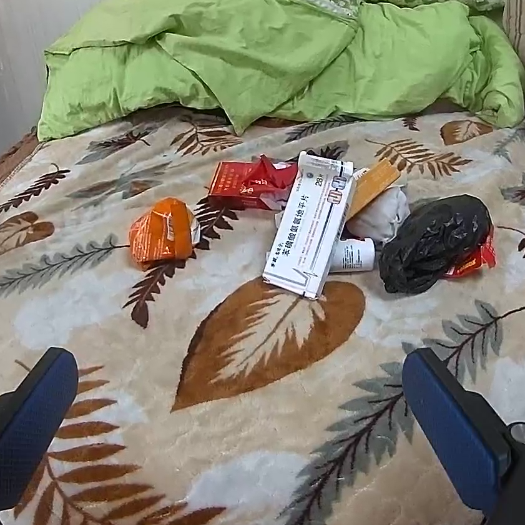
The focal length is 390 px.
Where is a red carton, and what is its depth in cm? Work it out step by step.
Position in the image: (243, 186)
Opposite edges: (248, 207), (256, 160)
Size in the image = sqrt((256 - 248)^2 + (207 - 160)^2) = 48 px
True size: about 5.6 cm
Depth = focal length * true size / size in the image = 390 * 5.6 / 48 = 45.5 cm
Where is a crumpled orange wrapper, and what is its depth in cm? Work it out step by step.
Position in the image: (160, 231)
Opposite edges: (160, 200), (160, 261)
Size in the image = 261 - 200 = 61 px
True size: about 6.0 cm
Depth = focal length * true size / size in the image = 390 * 6.0 / 61 = 38.4 cm
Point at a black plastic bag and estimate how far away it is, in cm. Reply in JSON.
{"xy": [436, 248], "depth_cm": 28.5}
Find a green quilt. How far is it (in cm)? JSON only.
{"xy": [274, 49], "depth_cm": 65.2}
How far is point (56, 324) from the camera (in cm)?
31.6
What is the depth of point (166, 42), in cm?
64.0
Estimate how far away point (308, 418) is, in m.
0.23
